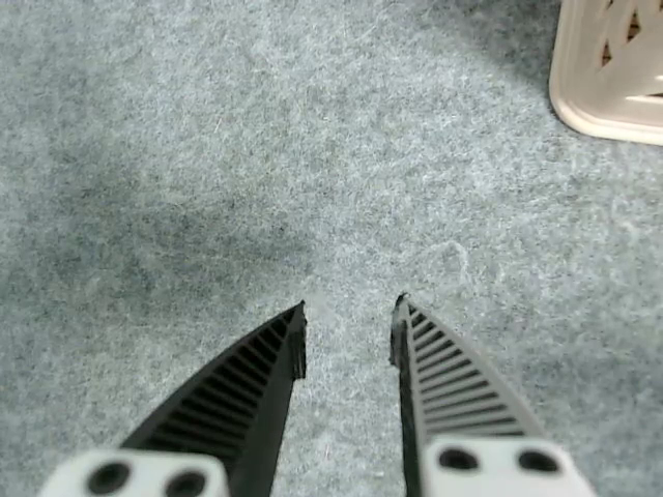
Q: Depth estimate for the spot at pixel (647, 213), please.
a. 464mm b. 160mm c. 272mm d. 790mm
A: b
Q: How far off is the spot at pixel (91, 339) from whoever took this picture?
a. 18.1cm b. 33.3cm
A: a
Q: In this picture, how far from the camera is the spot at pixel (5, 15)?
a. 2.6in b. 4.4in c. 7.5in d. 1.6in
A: c
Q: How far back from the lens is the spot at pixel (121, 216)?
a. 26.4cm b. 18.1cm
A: b
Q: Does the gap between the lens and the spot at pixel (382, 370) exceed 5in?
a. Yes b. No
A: a
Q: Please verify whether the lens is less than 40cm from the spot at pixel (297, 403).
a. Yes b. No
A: a
